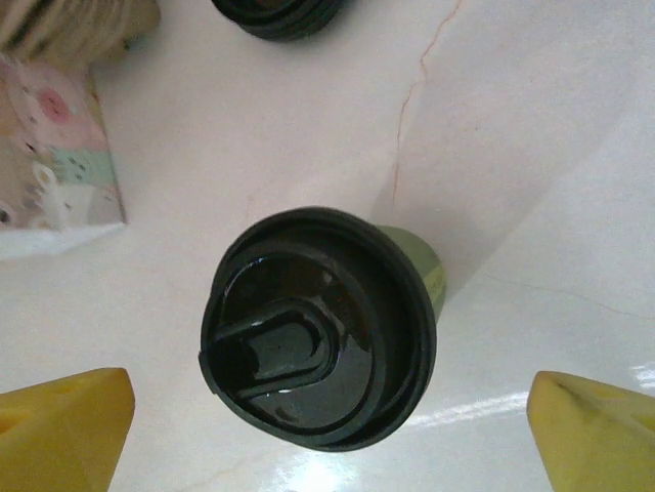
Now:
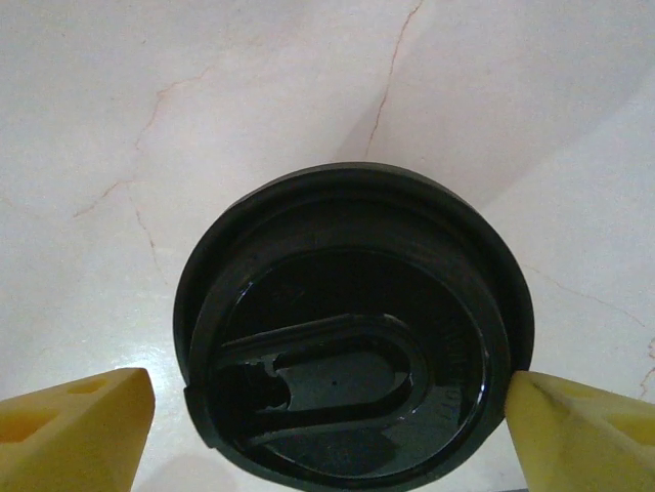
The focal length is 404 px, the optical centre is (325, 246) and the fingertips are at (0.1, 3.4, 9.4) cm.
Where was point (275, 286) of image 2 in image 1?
[241, 285]
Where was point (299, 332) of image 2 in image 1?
[257, 312]
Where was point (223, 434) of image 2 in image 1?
[220, 385]
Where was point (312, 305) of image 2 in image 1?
[263, 295]
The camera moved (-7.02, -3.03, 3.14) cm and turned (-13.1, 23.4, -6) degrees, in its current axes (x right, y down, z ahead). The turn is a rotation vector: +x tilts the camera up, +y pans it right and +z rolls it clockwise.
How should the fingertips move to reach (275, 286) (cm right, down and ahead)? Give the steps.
Same point in image 1: (241, 285)
Lens distortion: small
Corrected for the turn = (241, 285) rotated by (13.1, -23.4, 6) degrees = (39, 168)
Disparity in x = 39 - 275 = -236 px
Pixels from centre = 39 - 325 = -286 px
Depth = (focal length × move right - pixels from centre × move ahead) / disparity = (404 × (-7.02) - (-286) × 3.14) / (-236) = (-2836.08 - (-898.04)) / (-236) = -1938.04 / (-236) = 8.2 cm
Right of the camera = (x - centre x) × depth / focal length = (275 - 325) × 8.2 / 404 = -1.0 cm
Down from the camera = (y - centre y) × depth / focal length = (286 - 246) × 8.2 / 404 = 0.8 cm
Offset = (right, down, depth) - fingertips = (-1.0, 0.8, 8.2) - (0.1, 3.4, 9.4) = (-1.1, -2.6, -1.2) cm
Would the fingertips close on that exact spot? no
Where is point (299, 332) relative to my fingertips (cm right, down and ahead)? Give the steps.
Same point in image 1: (257, 312)
Lens distortion: small
Corrected for the turn = (257, 312) rotated by (13.1, -23.4, 6) degrees = (62, 203)
Disparity in x = 62 - 299 = -237 px
Pixels from centre = 62 - 325 = -263 px
Depth = (focal length × move right - pixels from centre × move ahead) / disparity = (404 × (-7.02) - (-263) × 3.14) / (-237) = (-2836.08 - (-825.82)) / (-237) = -2010.26 / (-237) = 8.5 cm
Right of the camera = (x - centre x) × depth / focal length = (299 - 325) × 8.5 / 404 = -0.5 cm
Down from the camera = (y - centre y) × depth / focal length = (332 - 246) × 8.5 / 404 = 1.8 cm
Offset = (right, down, depth) - fingertips = (-0.5, 1.8, 8.5) - (0.1, 3.4, 9.4) = (-0.6, -1.6, -0.9) cm
Would the fingertips close on that exact spot? maybe
